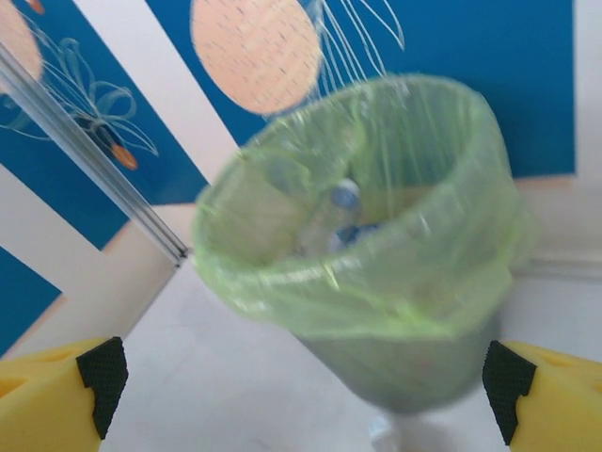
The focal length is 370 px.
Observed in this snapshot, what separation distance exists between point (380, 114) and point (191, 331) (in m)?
0.51

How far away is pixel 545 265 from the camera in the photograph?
1.509 feet

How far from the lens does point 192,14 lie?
1.414 ft

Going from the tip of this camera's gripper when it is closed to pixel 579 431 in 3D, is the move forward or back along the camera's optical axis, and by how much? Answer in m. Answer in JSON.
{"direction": "back", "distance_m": 0.030}

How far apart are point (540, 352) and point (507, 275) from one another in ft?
0.61

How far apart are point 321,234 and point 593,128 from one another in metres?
0.30

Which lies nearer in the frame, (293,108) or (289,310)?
(289,310)

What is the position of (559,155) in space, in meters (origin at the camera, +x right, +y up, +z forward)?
(0.261, 0.071, 0.367)

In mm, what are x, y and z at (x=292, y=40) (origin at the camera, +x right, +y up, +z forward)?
(-8, 203, 401)

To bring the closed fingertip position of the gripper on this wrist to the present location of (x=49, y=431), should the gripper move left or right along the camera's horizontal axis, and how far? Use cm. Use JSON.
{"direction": "left", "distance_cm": 4.8}

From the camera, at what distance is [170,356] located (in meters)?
0.65

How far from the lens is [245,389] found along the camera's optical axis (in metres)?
0.53

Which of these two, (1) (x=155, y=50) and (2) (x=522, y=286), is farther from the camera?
(1) (x=155, y=50)

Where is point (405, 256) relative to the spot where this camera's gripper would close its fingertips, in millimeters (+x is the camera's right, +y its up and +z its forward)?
(64, 15, 131)

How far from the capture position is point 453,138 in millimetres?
333

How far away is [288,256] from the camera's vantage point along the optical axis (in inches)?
18.88

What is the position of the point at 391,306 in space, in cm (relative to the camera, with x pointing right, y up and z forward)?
(5.8, -5.1, 23.3)

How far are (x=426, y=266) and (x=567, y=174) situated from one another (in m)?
0.26

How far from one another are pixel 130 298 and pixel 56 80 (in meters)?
0.47

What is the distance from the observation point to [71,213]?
29.52 inches

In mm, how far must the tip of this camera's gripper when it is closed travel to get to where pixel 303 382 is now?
436

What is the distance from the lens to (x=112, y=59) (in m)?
0.55

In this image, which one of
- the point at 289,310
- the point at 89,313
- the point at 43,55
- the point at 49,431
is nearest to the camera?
the point at 49,431

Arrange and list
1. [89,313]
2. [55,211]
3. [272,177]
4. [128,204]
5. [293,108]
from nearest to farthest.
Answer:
1. [272,177]
2. [293,108]
3. [55,211]
4. [89,313]
5. [128,204]

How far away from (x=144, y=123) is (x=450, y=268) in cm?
56.7

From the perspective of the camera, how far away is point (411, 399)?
0.38m

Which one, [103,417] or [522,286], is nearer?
[103,417]
